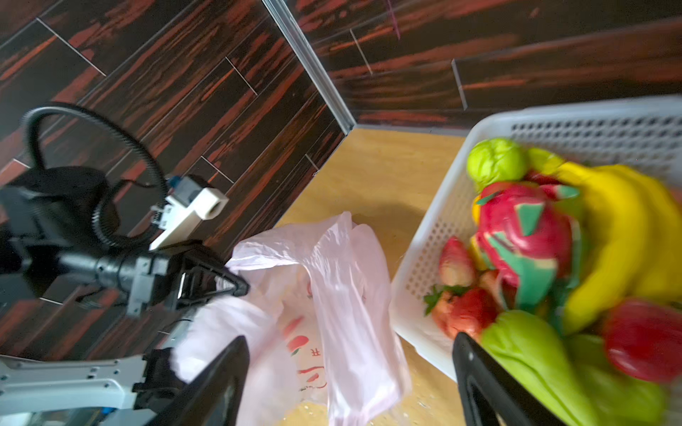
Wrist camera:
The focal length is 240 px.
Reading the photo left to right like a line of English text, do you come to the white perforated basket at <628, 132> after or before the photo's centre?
after

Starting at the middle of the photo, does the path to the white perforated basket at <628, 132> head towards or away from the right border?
towards

